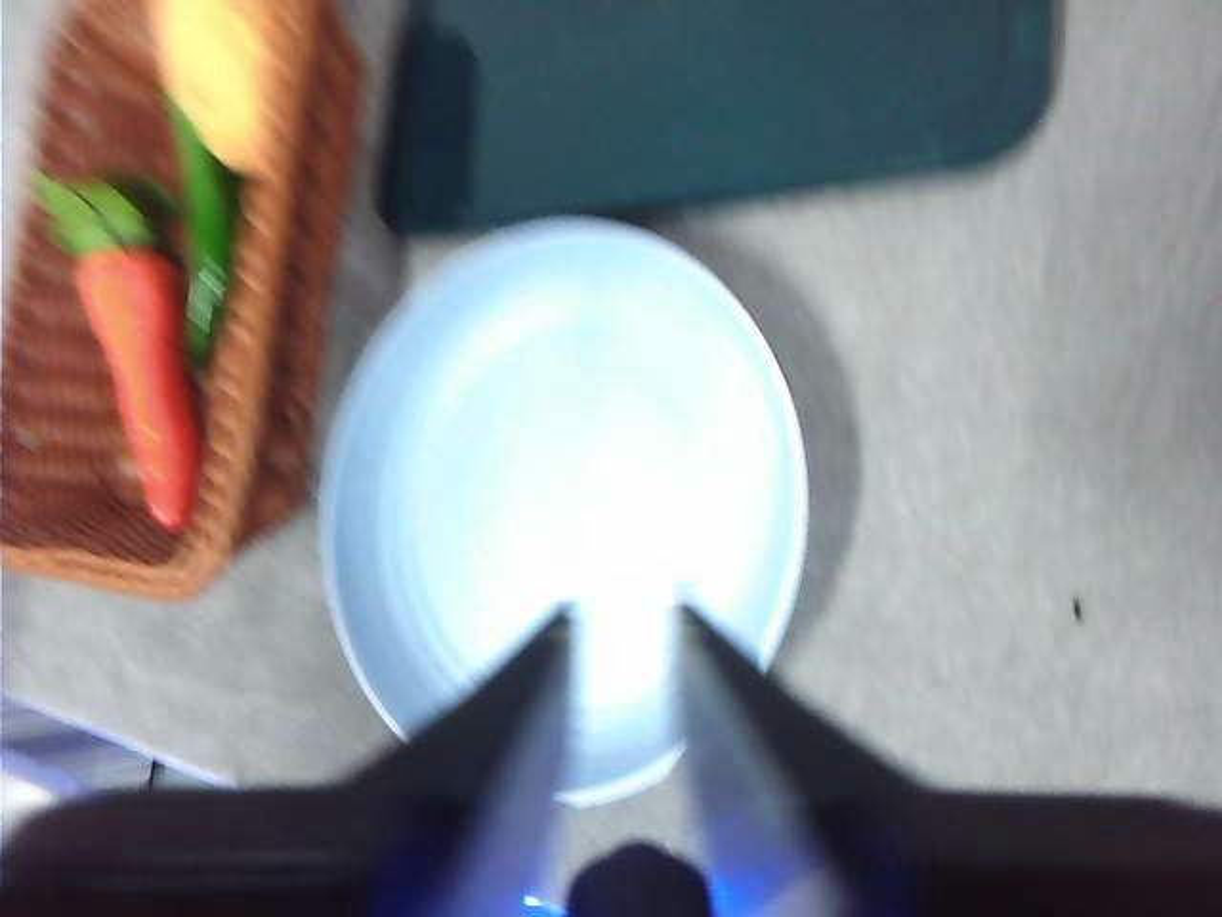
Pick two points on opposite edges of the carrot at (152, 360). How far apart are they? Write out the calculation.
Physical size ≈ 15.5 cm
Opposite edges: (91, 184), (195, 482)
Apparent size = sqrt((195 - 91)^2 + (482 - 184)^2) = 316 px
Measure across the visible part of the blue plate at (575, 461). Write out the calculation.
Physical size ≈ 13.7 cm
Opposite edges: (507, 232), (583, 607)
Apparent size = sqrt((583 - 507)^2 + (607 - 232)^2) = 383 px
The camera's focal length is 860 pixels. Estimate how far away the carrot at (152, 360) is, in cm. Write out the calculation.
Distance from the camera = focal length * physical size / apparent size = 860 * 15.5 / 316 = 42.2 cm
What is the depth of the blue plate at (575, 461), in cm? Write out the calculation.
Distance from the camera = focal length * physical size / apparent size = 860 * 13.7 / 383 = 30.8 cm
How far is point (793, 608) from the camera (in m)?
0.273
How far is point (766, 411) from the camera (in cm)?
28.0
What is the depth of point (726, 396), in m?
0.290
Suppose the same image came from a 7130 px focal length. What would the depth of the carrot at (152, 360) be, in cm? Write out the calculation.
Distance from the camera = focal length * physical size / apparent size = 7130 * 15.5 / 316 = 349.7 cm
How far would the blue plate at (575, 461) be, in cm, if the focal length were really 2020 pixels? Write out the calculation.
Distance from the camera = focal length * physical size / apparent size = 2020 * 13.7 / 383 = 72.3 cm
